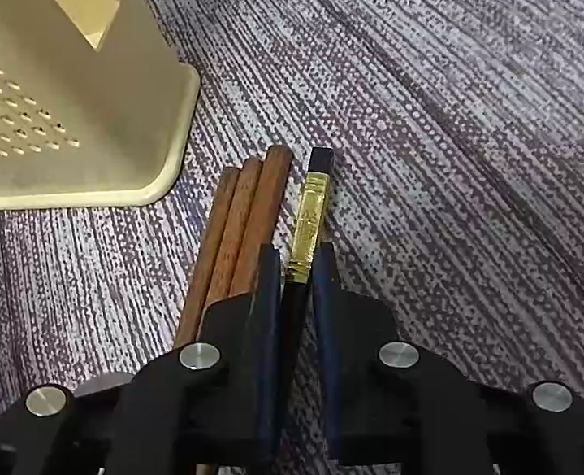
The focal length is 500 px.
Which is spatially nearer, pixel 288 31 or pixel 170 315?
pixel 170 315

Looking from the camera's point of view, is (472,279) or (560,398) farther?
(472,279)

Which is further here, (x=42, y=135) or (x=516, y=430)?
(x=42, y=135)

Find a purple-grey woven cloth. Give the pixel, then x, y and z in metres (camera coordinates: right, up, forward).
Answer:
(535,61), at (0.080, 0.054, 0.141)

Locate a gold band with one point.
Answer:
(309, 211)

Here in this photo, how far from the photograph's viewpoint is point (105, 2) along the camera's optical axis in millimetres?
132

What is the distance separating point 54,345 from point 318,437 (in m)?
0.094

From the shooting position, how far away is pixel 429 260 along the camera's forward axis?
0.130m

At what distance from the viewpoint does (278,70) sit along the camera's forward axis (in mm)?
175

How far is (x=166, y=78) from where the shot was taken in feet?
0.542

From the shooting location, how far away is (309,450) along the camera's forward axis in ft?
0.392

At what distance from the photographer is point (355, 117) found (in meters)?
0.155

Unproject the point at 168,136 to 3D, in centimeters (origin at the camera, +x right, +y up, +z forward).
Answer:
(-4.3, 3.4, 16.8)

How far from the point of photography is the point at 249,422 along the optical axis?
70 millimetres

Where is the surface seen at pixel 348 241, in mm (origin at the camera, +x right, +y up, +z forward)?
(16, -1, 140)

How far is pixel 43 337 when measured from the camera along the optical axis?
0.518ft

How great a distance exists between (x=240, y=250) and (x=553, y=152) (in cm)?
9.5

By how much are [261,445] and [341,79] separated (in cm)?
12.8

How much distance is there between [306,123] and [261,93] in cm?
2.4
